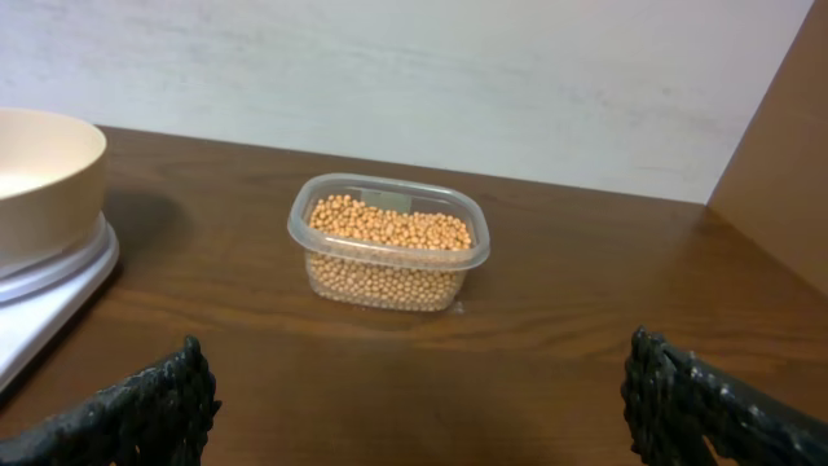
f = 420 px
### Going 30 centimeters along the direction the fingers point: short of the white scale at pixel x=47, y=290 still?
No

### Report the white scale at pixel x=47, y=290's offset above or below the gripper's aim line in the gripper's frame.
8.1 centimeters down

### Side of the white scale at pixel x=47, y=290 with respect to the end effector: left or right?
Left

